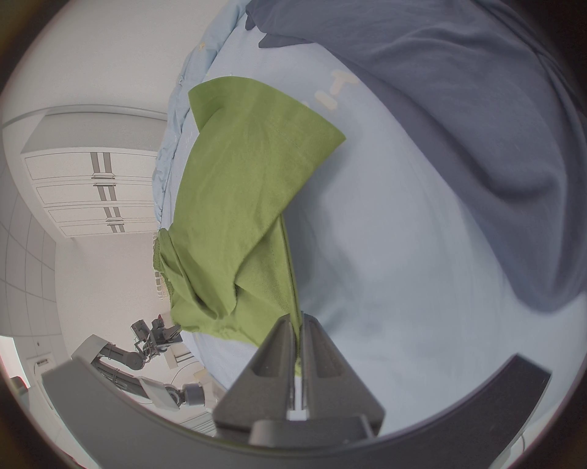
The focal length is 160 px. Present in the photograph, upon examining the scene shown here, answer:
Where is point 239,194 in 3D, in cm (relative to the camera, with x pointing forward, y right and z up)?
(11.7, -4.1, 3.1)

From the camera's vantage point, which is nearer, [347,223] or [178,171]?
[347,223]

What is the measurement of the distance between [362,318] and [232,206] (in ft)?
0.402

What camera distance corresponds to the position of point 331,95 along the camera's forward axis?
85mm

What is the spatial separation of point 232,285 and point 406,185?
0.504 feet

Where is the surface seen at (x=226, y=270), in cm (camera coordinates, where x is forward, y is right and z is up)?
(14.1, -6.3, -3.4)

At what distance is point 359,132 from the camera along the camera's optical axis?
7.7 cm

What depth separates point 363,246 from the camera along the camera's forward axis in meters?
0.082

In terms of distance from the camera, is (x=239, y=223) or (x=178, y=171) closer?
(x=239, y=223)

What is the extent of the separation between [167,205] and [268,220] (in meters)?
0.853

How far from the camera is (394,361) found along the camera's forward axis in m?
0.068

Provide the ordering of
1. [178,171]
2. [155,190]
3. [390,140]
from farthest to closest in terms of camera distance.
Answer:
1. [155,190]
2. [178,171]
3. [390,140]

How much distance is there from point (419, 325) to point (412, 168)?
0.079 meters

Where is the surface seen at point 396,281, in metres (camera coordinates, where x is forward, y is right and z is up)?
(0.070, 0.053, -0.024)

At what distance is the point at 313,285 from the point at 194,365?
390.2 cm

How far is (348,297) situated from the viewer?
8.9 cm

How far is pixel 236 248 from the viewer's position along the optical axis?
0.125m

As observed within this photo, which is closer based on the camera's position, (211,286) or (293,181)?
(293,181)

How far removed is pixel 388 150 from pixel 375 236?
4.6cm

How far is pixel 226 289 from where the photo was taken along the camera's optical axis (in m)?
0.152

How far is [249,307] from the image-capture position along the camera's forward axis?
137mm

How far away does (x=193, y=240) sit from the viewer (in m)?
0.175

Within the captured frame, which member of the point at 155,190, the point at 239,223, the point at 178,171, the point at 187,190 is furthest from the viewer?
the point at 155,190
